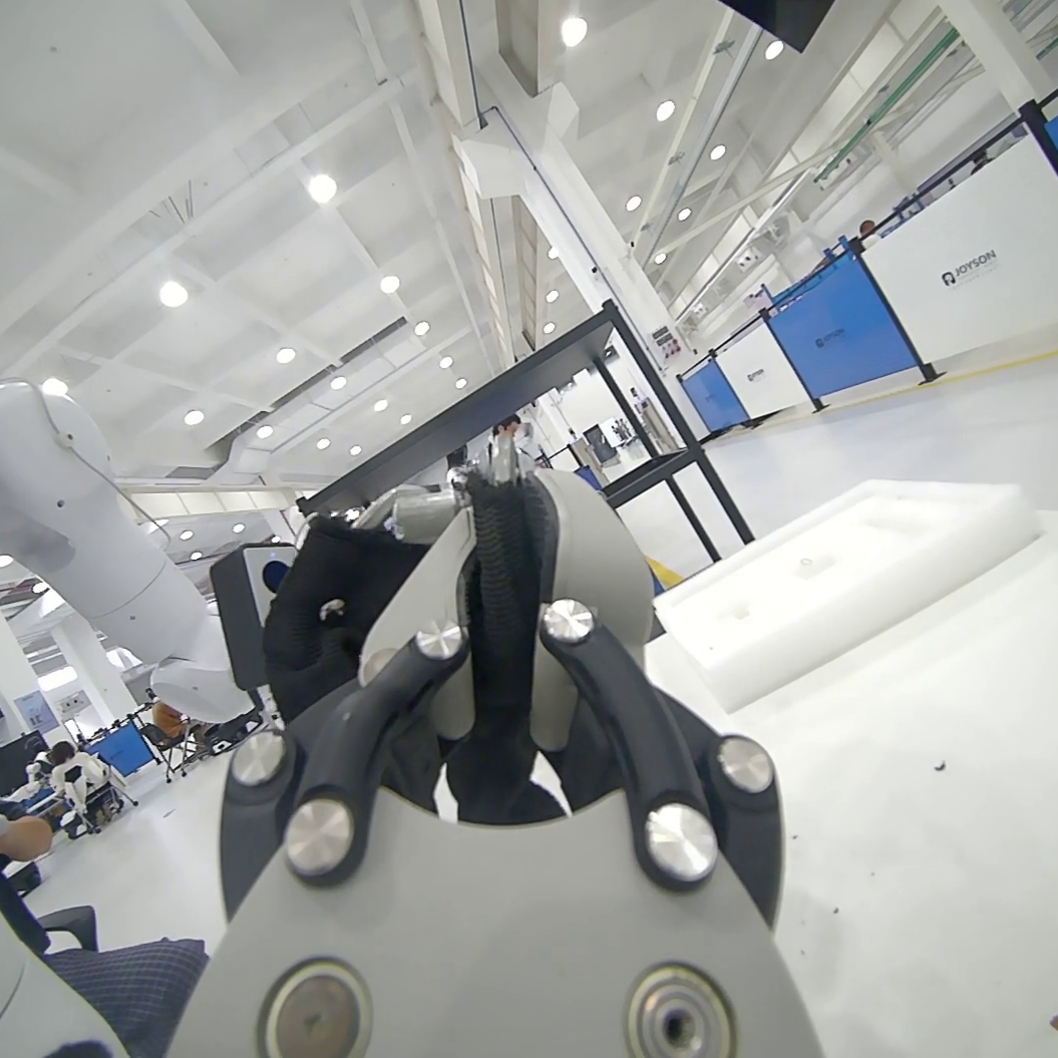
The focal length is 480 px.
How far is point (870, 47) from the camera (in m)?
4.136
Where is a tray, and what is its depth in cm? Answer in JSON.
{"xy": [856, 573], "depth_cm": 39.2}
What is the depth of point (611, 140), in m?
4.927
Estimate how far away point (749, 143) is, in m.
5.575
